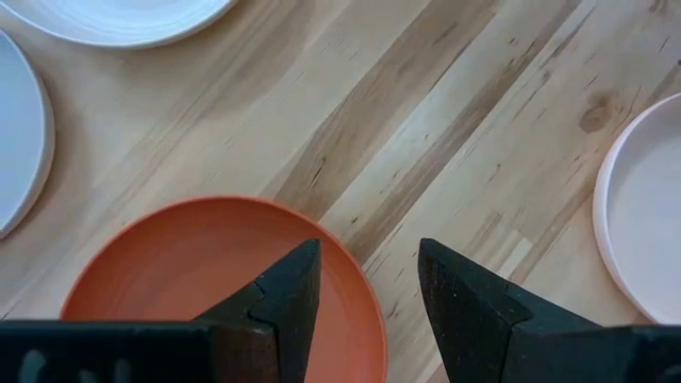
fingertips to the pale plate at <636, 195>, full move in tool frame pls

8.5 inches right, then 1.4 inches down, then 5.9 inches forward

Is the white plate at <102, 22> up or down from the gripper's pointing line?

Up

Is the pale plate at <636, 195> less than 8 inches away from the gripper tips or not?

No

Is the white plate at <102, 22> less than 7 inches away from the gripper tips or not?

No

